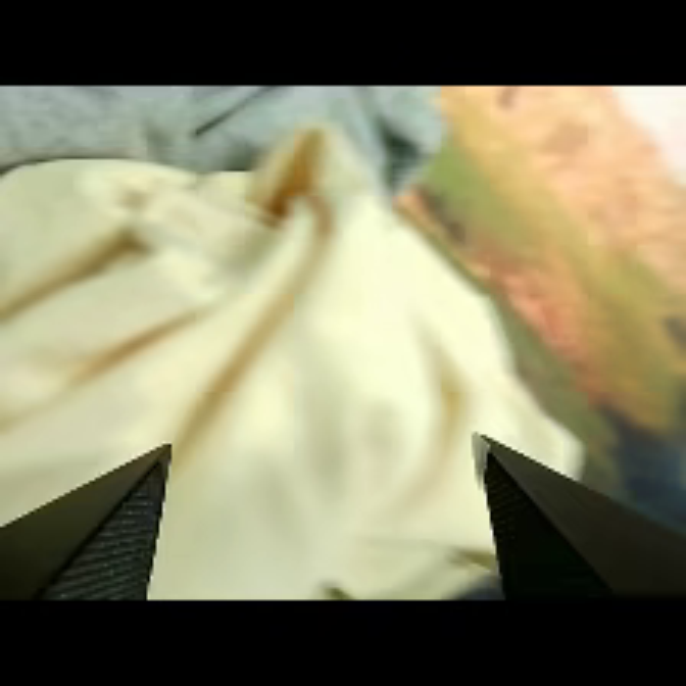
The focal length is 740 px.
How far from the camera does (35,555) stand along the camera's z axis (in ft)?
0.279

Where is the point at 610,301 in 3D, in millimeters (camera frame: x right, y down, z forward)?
(155, -28, 392)

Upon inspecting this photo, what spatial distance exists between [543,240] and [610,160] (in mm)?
67

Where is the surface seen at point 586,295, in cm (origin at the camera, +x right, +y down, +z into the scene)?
(14.1, -3.1, 38.8)

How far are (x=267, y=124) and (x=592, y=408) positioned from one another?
0.217 metres

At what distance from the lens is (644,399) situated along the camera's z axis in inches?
15.50

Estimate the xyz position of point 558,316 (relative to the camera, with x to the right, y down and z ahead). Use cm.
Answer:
(12.4, -2.0, 38.1)

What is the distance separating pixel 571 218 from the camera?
1.284ft

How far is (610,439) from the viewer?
38.4 cm

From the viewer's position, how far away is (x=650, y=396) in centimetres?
39.6

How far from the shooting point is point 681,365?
40.0cm

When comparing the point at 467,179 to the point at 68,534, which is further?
the point at 467,179

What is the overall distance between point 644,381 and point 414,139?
0.179 m

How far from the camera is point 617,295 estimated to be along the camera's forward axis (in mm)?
393

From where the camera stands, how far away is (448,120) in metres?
0.371

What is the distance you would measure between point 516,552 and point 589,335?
0.306 metres

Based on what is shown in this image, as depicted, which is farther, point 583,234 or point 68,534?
point 583,234

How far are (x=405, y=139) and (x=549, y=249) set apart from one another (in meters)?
0.098

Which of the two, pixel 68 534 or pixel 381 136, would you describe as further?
pixel 381 136

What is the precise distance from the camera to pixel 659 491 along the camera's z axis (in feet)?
1.287

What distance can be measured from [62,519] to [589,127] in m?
0.386
